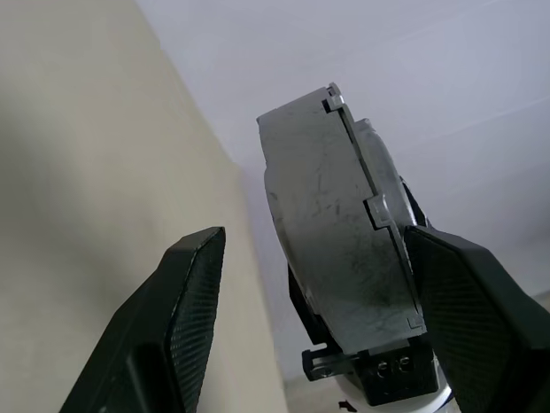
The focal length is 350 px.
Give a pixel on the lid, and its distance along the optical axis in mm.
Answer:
(370, 200), 91 mm

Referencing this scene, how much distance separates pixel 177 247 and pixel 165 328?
23mm

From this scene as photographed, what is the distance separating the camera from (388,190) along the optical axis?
0.094 meters

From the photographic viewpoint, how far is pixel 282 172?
100 millimetres

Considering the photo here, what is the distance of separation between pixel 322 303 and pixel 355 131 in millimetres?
49

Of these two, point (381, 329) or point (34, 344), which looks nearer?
point (381, 329)

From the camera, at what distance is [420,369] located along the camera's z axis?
0.443 ft

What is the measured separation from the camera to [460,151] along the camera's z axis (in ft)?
2.679

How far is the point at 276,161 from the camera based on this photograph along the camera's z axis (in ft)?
0.333

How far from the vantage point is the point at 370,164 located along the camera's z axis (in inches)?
3.73

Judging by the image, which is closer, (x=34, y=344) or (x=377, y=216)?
(x=377, y=216)

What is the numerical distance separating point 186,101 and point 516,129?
0.756 metres

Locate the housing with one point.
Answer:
[330,250]

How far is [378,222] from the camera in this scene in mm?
90

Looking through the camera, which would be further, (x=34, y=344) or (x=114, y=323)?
(x=34, y=344)

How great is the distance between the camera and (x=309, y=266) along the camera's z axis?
9.4 cm

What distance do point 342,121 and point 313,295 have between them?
0.166 feet

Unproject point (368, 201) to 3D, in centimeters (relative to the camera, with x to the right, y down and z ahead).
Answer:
(2.4, -0.1, 9.1)

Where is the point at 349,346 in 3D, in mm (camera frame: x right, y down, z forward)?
(22, 41, 100)
